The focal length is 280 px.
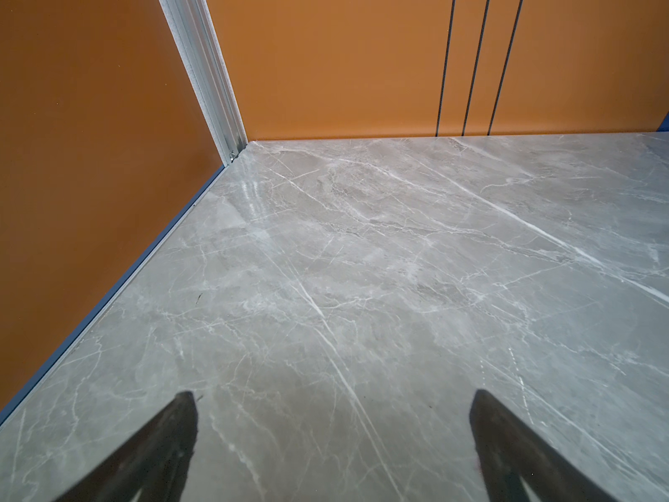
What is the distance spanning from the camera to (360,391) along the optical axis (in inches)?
6.79

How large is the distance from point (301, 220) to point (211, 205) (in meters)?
0.120

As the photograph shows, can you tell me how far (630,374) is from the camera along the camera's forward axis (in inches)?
6.38

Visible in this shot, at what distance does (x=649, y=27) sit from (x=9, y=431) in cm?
66.5

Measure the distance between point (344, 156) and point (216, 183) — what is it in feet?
0.570

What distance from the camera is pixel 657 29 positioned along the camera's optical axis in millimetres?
310

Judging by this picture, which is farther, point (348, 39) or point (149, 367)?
point (348, 39)

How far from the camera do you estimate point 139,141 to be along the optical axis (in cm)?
32.7

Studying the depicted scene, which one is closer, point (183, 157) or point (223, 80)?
point (183, 157)

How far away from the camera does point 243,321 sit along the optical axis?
21.6 cm

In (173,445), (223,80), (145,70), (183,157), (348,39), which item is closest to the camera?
(173,445)

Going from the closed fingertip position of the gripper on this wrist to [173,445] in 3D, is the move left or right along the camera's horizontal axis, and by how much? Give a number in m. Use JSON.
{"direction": "left", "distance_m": 0.044}

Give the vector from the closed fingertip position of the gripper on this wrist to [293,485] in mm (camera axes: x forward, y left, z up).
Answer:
(50, 20, -62)

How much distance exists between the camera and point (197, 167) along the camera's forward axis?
424 millimetres

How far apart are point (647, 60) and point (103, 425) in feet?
2.023

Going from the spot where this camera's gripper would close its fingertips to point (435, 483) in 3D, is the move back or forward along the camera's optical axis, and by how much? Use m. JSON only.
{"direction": "forward", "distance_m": 0.045}

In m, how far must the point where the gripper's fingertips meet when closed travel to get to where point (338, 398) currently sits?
0.083

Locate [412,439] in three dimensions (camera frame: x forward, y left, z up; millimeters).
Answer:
(153, -42, -95)

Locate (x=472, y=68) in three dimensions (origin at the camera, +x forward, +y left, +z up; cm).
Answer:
(36.6, -18.2, 22.5)

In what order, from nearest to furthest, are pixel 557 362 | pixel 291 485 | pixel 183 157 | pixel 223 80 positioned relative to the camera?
pixel 291 485 < pixel 557 362 < pixel 183 157 < pixel 223 80

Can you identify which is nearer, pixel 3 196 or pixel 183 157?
pixel 3 196

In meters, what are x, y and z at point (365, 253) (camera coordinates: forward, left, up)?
(0.250, -0.027, -0.002)

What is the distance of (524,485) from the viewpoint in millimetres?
80

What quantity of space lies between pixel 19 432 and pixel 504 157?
0.479 meters

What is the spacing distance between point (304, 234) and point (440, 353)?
0.514 ft

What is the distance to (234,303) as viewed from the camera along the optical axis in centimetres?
22.9

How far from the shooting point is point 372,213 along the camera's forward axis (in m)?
0.289
